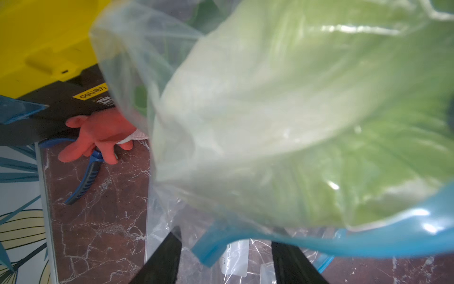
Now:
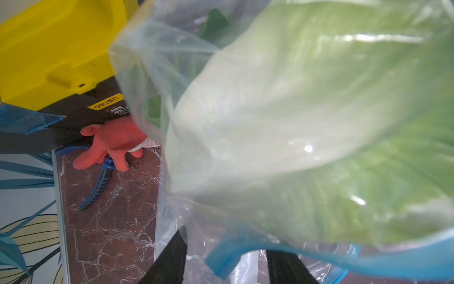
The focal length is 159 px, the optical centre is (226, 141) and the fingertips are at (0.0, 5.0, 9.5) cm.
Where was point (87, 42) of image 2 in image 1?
[70, 25]
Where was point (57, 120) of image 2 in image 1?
[39, 109]
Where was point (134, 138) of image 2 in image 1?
[123, 130]
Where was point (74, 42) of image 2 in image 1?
[54, 24]
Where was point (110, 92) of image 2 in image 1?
[97, 81]
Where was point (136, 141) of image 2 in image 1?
[125, 133]
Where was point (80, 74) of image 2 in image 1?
[62, 59]
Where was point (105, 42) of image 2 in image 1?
[88, 26]
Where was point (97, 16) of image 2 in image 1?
out of view
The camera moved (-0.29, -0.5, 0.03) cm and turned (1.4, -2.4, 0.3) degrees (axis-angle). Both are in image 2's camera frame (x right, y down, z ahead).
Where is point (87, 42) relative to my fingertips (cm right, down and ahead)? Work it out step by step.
In image 1: (70, 25)
Lens distortion: small
With the camera's turn undone = (70, 25) rotated by (-1.4, 2.4, -0.3) degrees = (84, 36)
Disparity in y = 36 − 42 = -6 px, too small to triangulate
Depth by eye ≈ 13.0 cm
Right of the camera ≈ -11.4 cm
Down from the camera ≈ -7.6 cm
Offset = (right, down, depth) − fingertips = (-11.4, -7.6, 13.0) − (0.0, 5.0, 9.5) = (-11.4, -12.6, 3.5) cm
Between the fingers? no
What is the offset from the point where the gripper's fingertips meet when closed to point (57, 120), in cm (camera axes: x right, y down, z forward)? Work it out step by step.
In image 1: (39, 109)
Lens distortion: small
With the camera's turn undone = (39, 109) rotated by (-1.4, 2.4, -0.3) degrees = (55, 115)
Disparity in y = 115 − 120 = -5 px, too small to triangulate
Depth by eye ≈ 20.2 cm
Right of the camera ≈ -21.6 cm
Down from the camera ≈ -2.5 cm
Offset = (right, down, depth) − fingertips = (-21.6, -2.5, 20.2) − (0.0, 5.0, 9.5) = (-21.6, -7.5, 10.7) cm
Between the fingers? no
